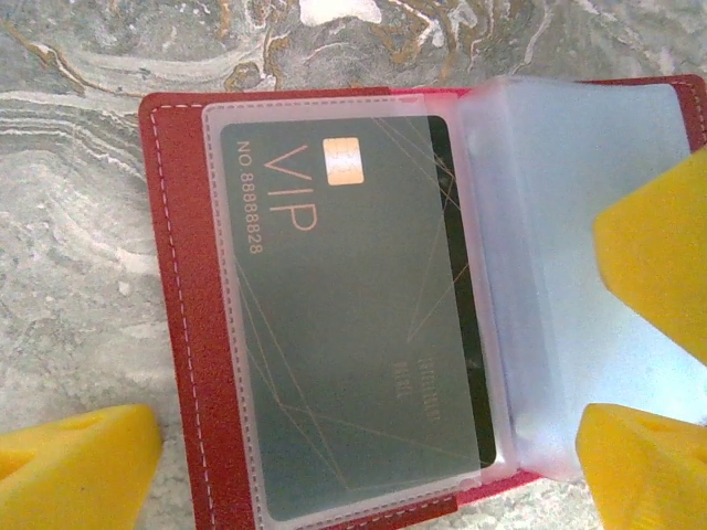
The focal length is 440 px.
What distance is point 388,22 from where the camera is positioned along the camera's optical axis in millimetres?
115

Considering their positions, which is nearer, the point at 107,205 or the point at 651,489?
the point at 651,489

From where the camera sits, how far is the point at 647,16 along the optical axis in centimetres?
13.4

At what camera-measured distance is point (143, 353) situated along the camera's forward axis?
0.313 feet

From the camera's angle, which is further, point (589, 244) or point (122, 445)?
point (589, 244)

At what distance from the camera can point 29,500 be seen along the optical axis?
2.40 inches

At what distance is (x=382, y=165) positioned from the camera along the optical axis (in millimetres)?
102

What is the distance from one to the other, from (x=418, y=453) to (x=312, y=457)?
0.024 metres

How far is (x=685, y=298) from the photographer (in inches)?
2.45

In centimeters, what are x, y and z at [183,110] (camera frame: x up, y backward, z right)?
(3.3, -9.3, -3.8)

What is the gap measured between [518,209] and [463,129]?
0.081ft

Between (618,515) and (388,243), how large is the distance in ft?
0.227

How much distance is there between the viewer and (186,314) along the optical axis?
0.091 meters

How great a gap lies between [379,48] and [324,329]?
0.075 m

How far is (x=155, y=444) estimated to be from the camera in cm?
9.4

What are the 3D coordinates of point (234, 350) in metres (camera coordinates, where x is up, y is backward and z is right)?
(-0.018, -0.092, -0.026)

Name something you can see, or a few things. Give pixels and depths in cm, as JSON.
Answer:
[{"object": "marble bench", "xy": [66, 166], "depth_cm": 9.5}, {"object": "open red card holder", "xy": [176, 276], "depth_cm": 9.0}, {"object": "black VIP credit card", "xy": [341, 331], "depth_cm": 9.7}]
